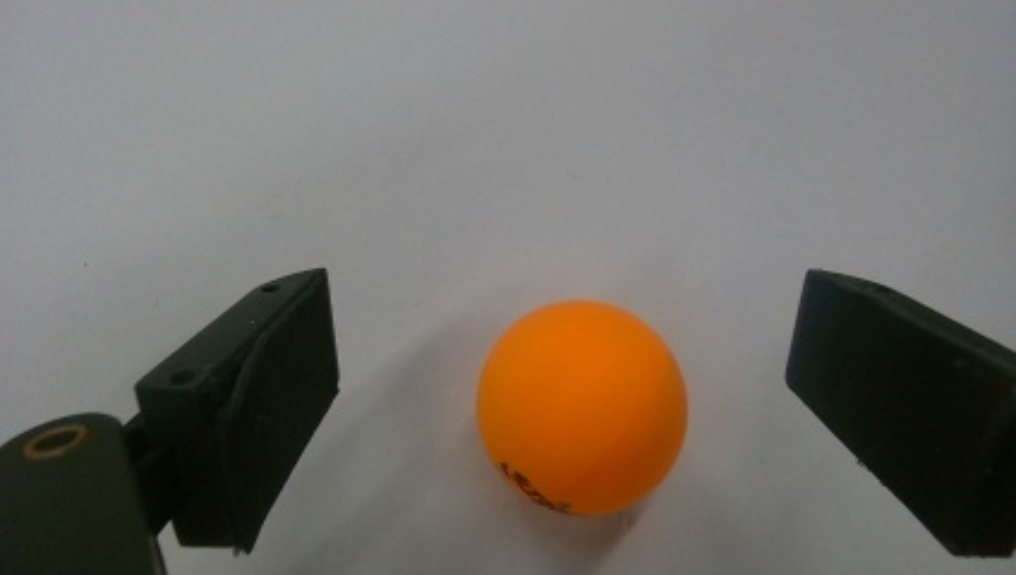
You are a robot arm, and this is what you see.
The orange ball is at a depth of 8.6cm.
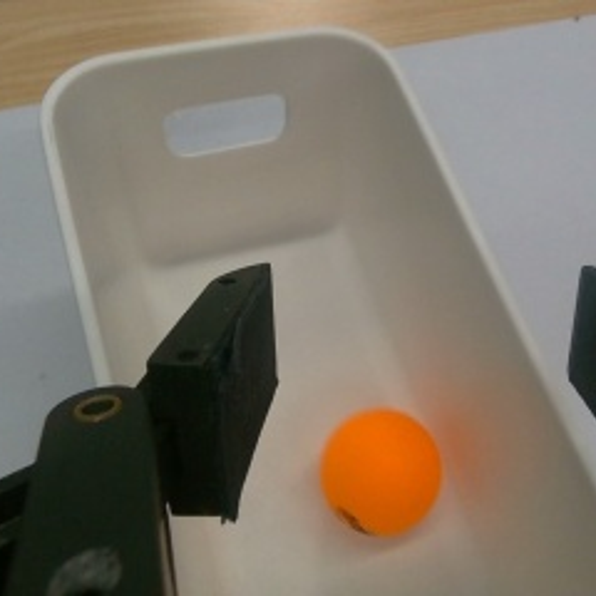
The orange ball is at a depth of 18.7cm.
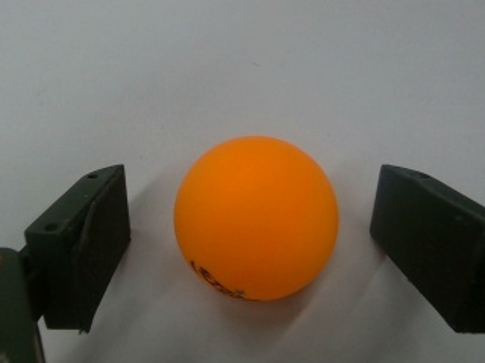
The orange ball is at a depth of 6.8cm.
